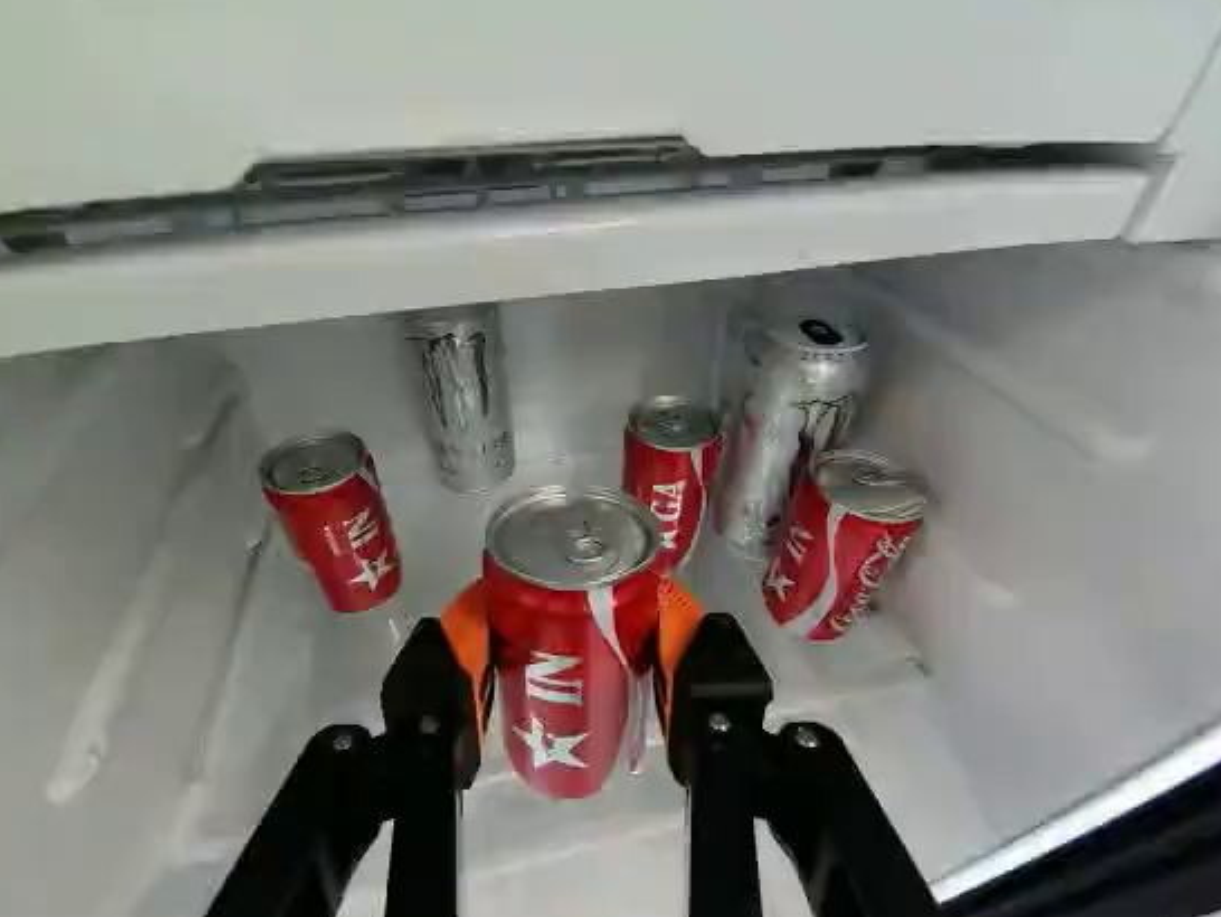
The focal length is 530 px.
Between the red can at 316,479 and the silver can at 455,345, which is further from where the shot was taken?
1) the red can 2) the silver can
Answer: 2)
Along whichever side is longest, how long is the red can at 316,479?
1) 11 cm 2) 6 cm
Answer: 1)
